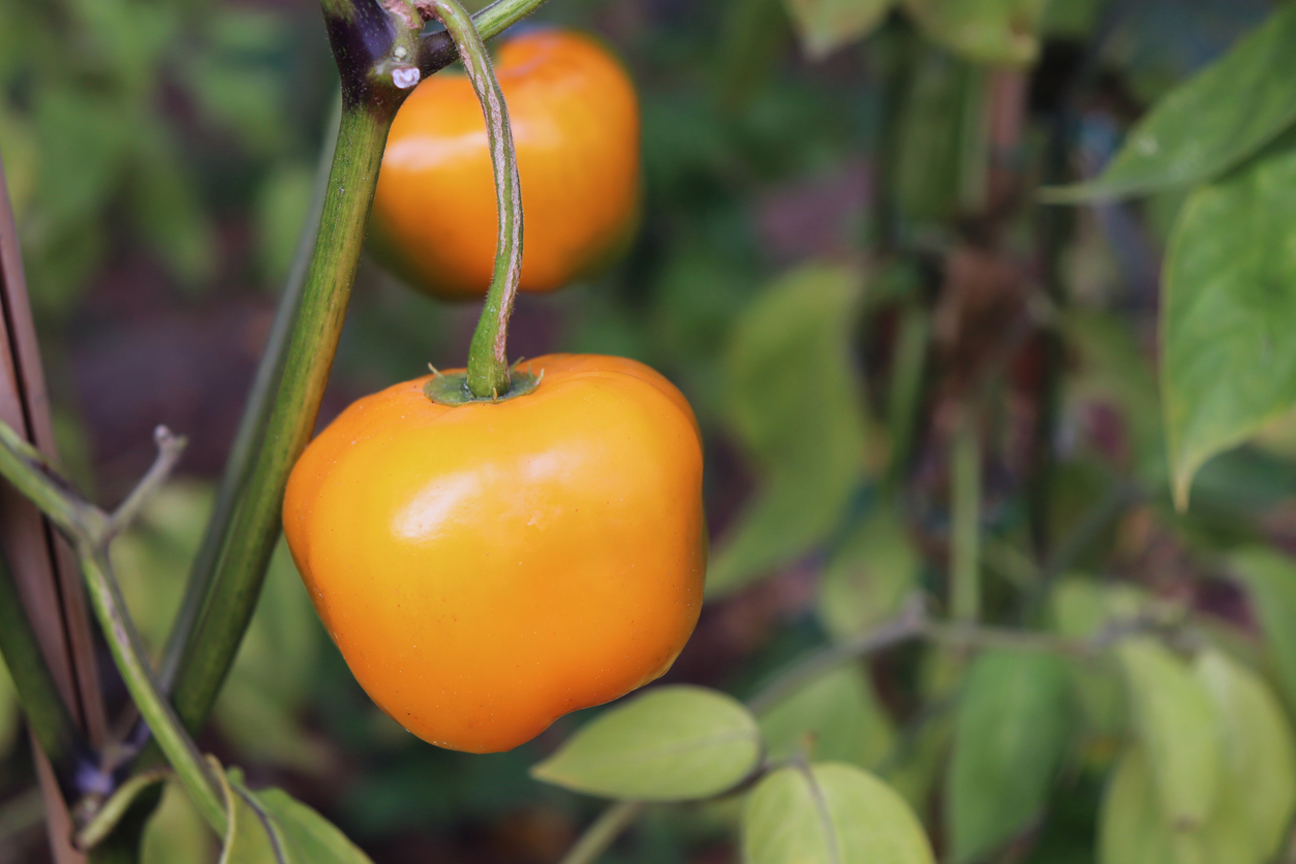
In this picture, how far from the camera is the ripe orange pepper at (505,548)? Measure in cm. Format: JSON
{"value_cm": 16.1}
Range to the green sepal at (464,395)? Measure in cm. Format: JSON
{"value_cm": 17.3}
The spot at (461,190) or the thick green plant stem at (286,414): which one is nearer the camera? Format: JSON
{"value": "thick green plant stem at (286,414)"}
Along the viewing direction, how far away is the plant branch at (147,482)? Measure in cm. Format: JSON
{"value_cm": 17.9}
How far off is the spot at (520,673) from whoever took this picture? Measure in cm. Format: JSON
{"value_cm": 16.7}
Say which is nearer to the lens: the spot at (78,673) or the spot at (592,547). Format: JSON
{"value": "spot at (592,547)"}
